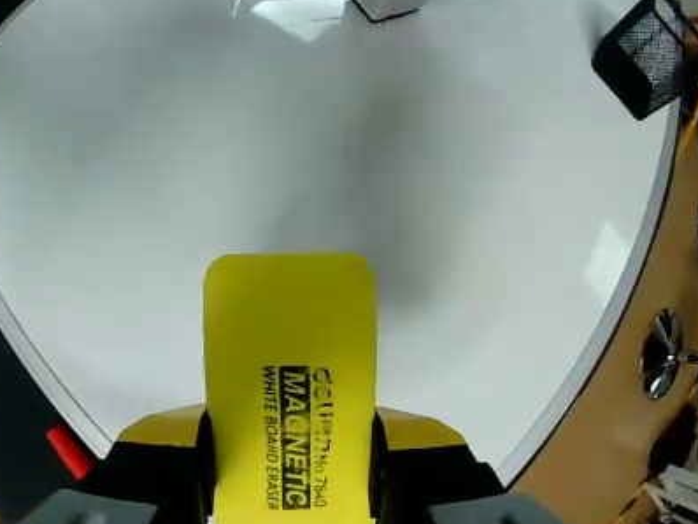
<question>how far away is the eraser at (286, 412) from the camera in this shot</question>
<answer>about 3.8 inches</answer>
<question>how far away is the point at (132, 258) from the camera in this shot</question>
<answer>about 7.3 inches</answer>
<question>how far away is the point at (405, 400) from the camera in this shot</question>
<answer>about 7.7 inches</answer>
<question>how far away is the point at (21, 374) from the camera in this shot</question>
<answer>about 6.5 inches</answer>
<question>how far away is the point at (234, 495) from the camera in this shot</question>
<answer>about 3.4 inches</answer>
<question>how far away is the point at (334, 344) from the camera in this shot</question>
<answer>about 4.1 inches</answer>
